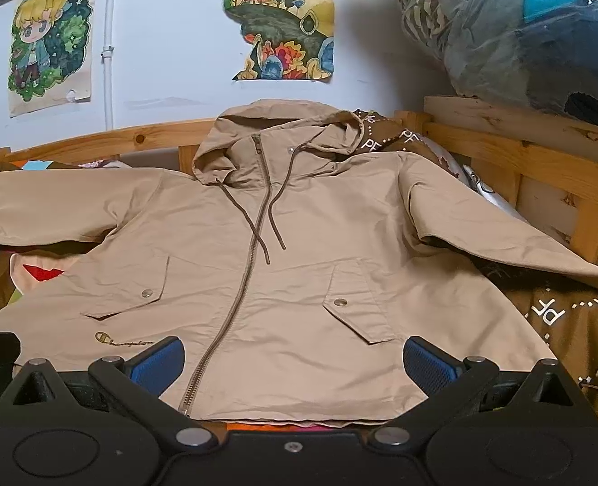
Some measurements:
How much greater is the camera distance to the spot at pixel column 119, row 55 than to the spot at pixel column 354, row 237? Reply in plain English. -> The distance from the camera to the spot at pixel column 119, row 55 exceeds that to the spot at pixel column 354, row 237 by 162 millimetres.
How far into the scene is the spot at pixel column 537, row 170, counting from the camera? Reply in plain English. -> Along the camera's viewing axis, the spot at pixel column 537, row 170 is 422 millimetres out.
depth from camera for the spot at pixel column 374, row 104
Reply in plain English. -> The spot at pixel column 374, row 104 sits 769 millimetres from the camera.
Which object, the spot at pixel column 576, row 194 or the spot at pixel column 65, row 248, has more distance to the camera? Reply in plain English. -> Of the spot at pixel column 576, row 194 and the spot at pixel column 65, row 248, the camera is farther from the spot at pixel column 65, row 248.
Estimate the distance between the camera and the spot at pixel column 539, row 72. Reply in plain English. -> The estimated depth of the spot at pixel column 539, row 72 from the camera is 335 millimetres.
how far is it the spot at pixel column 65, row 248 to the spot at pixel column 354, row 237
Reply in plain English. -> The spot at pixel column 65, row 248 and the spot at pixel column 354, row 237 sit about 436 millimetres from each other.
